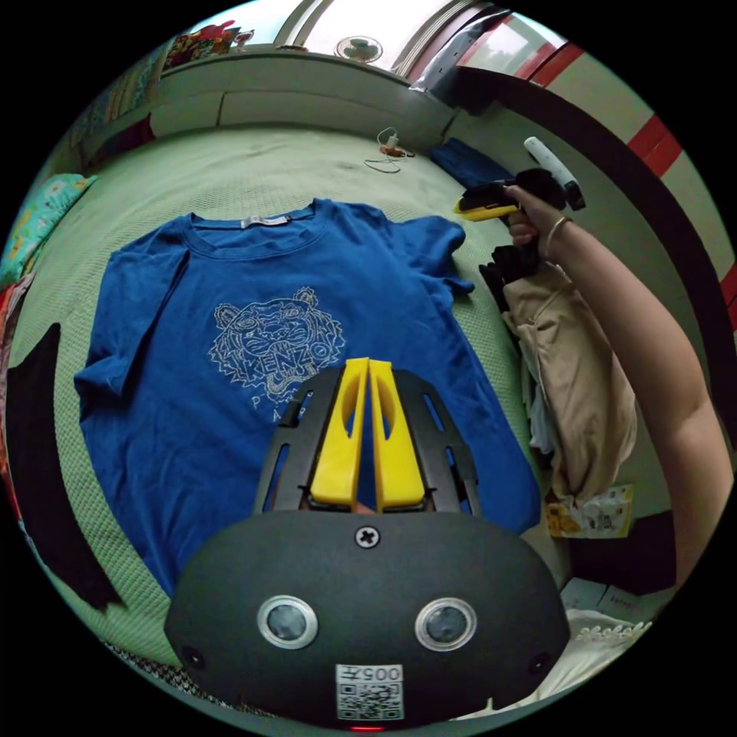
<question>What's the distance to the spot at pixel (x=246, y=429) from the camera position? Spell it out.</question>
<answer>Two hundred twenty-nine millimetres.</answer>
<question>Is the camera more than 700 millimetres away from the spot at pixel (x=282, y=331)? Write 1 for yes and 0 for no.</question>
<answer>0</answer>
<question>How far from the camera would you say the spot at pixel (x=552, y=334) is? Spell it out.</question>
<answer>Three hundred ten millimetres.</answer>
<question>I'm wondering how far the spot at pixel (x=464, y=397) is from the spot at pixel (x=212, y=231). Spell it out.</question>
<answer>Five hundred sixty-two millimetres.</answer>
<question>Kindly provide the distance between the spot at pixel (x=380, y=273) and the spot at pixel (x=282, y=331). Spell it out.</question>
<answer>Two hundred seventeen millimetres.</answer>
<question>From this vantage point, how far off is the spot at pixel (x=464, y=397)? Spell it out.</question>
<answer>Three hundred fifty-eight millimetres.</answer>
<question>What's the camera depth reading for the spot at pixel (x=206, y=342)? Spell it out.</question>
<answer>Two hundred thirty-eight millimetres.</answer>
